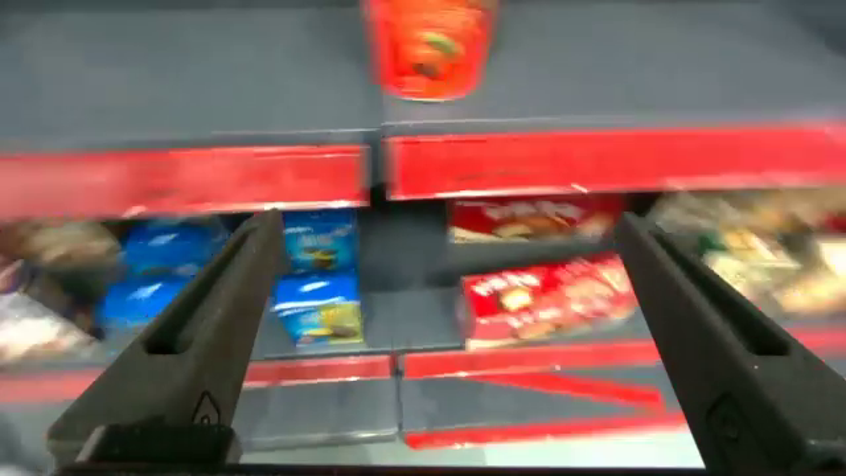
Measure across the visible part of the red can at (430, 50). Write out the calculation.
Real size ≈ 6.7 cm
Edges: (376, 50), (487, 50)
Size in the image = 487 − 376 = 111 px
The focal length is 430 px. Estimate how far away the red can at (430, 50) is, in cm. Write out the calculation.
Distance from the camera = focal length × real size / size in the image = 430 × 6.7 / 111 = 26.0 cm
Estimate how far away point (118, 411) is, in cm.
6.5
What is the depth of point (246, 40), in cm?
30.9
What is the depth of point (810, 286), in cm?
58.2
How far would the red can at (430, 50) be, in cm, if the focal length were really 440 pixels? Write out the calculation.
Distance from the camera = focal length × real size / size in the image = 440 × 6.7 / 111 = 26.6 cm
